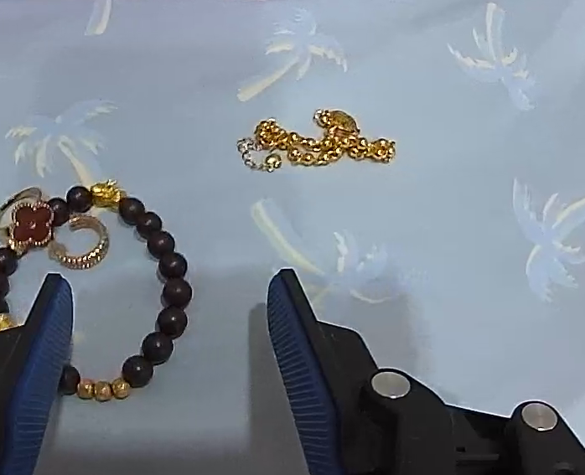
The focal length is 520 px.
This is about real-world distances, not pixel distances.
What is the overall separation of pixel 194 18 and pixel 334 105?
7.5cm

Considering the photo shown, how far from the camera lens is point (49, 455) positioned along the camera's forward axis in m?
0.12

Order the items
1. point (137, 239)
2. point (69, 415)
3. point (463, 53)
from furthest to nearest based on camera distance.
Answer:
point (463, 53) > point (137, 239) > point (69, 415)

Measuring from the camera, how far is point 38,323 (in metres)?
0.10

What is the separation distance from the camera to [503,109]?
18.9 centimetres

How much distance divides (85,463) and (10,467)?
5.5cm

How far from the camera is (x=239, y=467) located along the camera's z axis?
121 millimetres

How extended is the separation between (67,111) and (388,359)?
0.457ft

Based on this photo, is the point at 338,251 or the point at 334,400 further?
the point at 338,251

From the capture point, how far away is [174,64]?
7.44 inches

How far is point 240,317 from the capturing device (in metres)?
0.14

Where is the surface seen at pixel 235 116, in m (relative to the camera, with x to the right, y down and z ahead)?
(-0.019, -0.042, 0.177)

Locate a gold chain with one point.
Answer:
(320, 141)

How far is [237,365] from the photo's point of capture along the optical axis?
13.4cm

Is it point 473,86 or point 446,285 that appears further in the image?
point 473,86

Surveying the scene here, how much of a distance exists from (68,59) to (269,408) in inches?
6.12

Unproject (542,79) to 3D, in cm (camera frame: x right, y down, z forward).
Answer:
(11.2, -6.2, 20.0)

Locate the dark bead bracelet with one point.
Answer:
[136,292]

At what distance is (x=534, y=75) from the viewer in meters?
0.20
